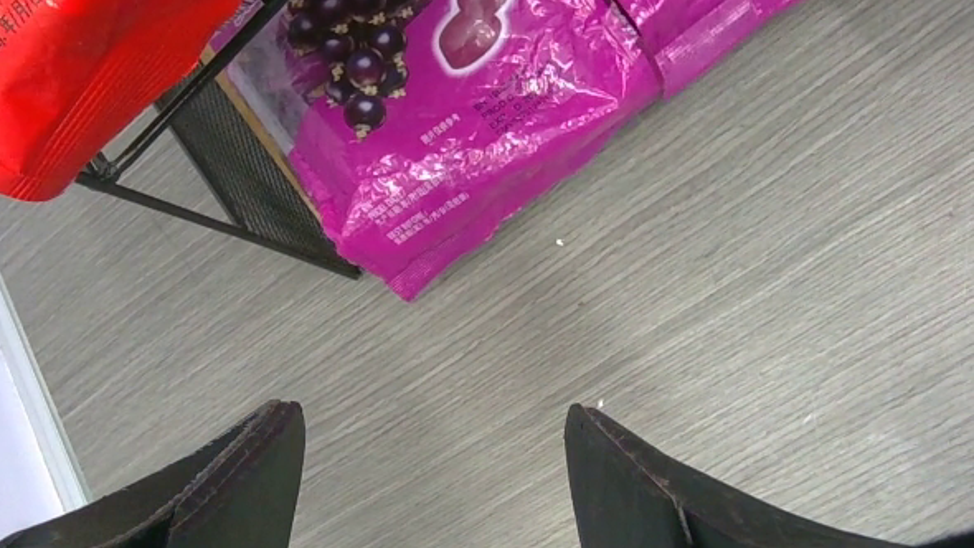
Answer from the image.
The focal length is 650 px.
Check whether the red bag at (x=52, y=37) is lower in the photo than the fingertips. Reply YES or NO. NO
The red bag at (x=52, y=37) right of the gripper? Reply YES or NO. NO
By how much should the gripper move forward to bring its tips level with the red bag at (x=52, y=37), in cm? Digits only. 3.2
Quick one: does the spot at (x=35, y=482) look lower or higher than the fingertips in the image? lower
